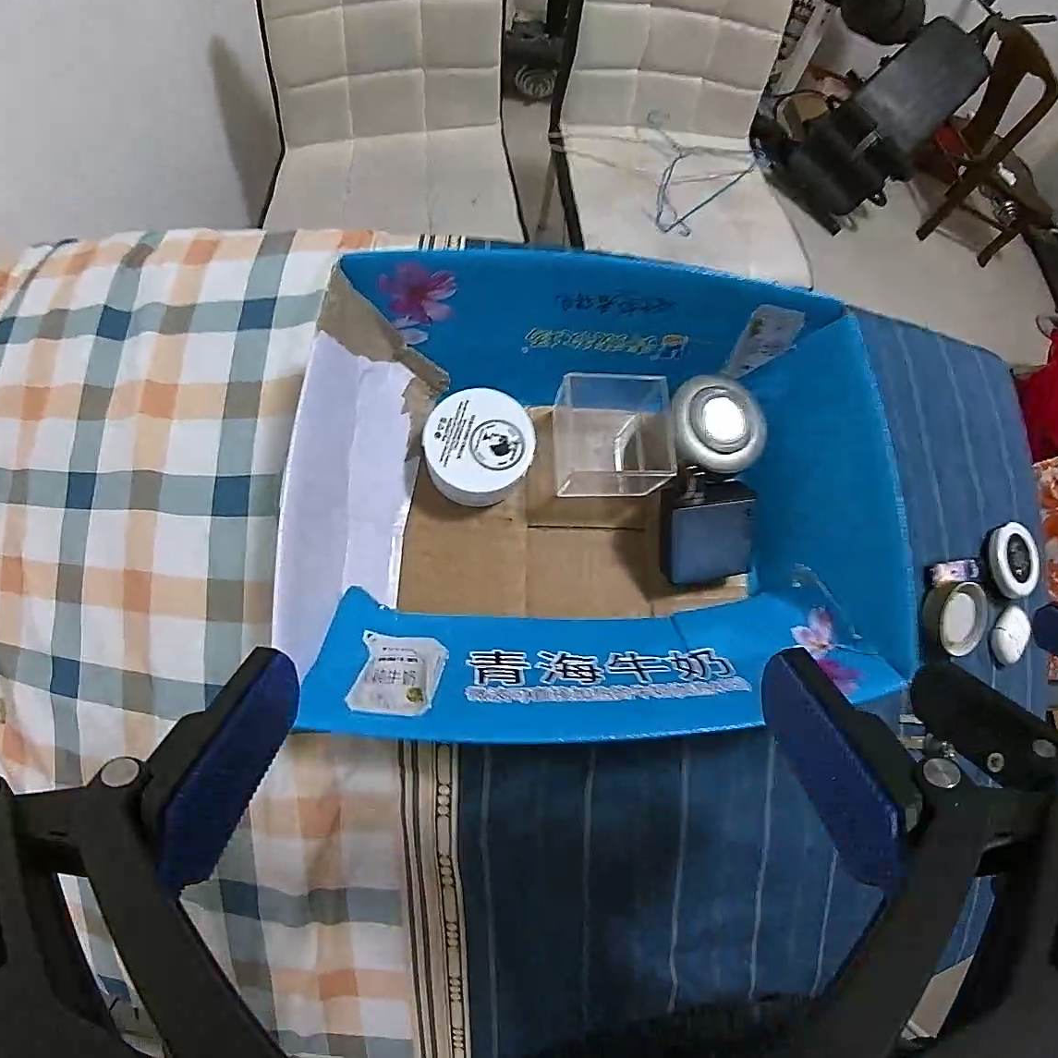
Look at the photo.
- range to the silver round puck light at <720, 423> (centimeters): 34.3
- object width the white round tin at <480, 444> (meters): 0.069
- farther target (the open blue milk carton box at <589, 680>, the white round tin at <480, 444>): white round tin
